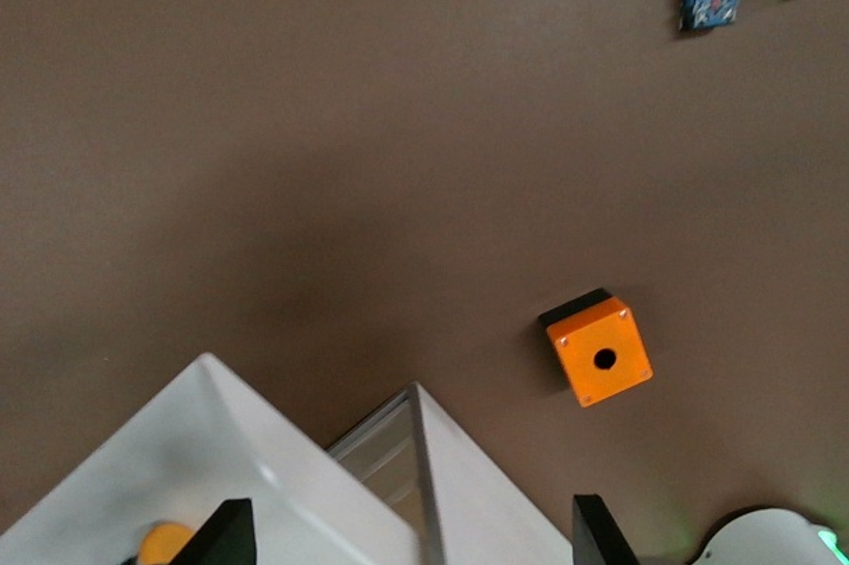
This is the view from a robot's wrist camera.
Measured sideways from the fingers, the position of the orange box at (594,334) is 14 cm right.
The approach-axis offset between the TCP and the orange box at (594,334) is 32 cm.
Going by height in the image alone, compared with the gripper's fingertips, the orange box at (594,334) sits higher.
